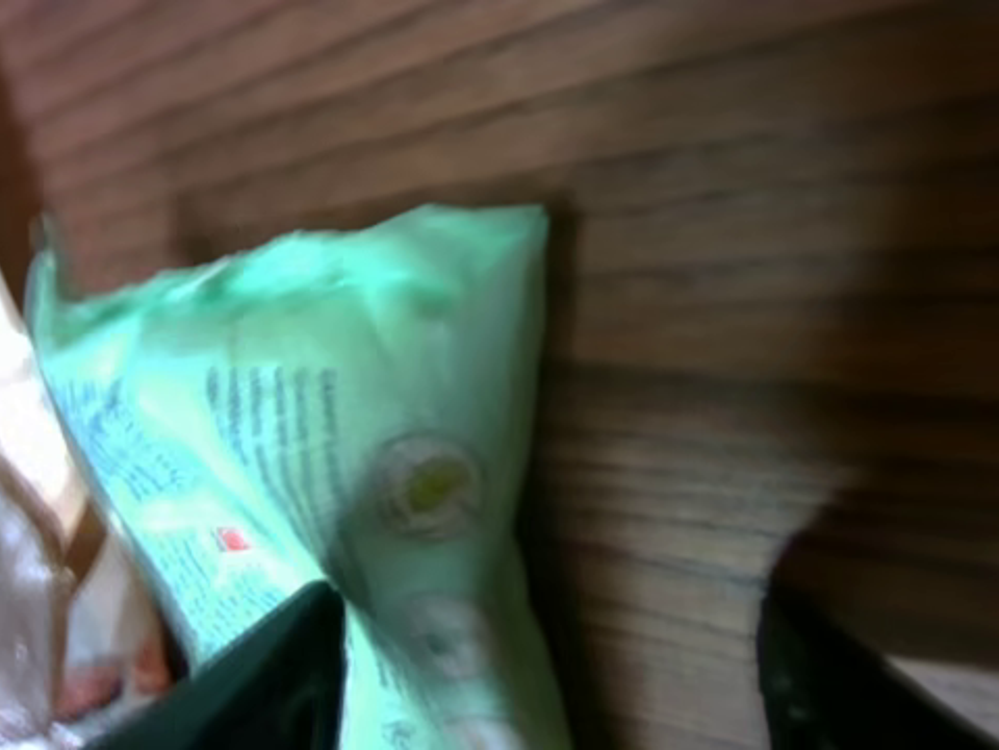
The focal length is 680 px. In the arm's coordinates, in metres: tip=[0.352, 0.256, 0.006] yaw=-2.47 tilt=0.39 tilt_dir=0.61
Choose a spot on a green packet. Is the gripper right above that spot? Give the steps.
Green packet: pixel (292, 386)
Spot straight below the gripper: (603, 560)
Offset right in the picture: about -0.030 m
Offset up in the picture: about 0.036 m
Picture right, in the arm's axes = (cos(yaw), sin(yaw)) = (cos(-2.47), sin(-2.47)) = (-0.783, -0.622)
Picture up, in the arm's axes = (-sin(yaw), cos(yaw)) = (0.622, -0.783)
Move = offset right * picture right + offset up * picture up = -0.030 * (-0.783, -0.622) + 0.036 * (0.622, -0.783) = (0.046, -0.010) m
New position = tip + move = (0.352, 0.256) + (0.046, -0.010) = (0.398, 0.246) m
Length of the move = sqrt(0.046^2 + (-0.010)^2) = 0.047 m
Lined up (within 0.02 m)? 0.047 >= 0.02, so no
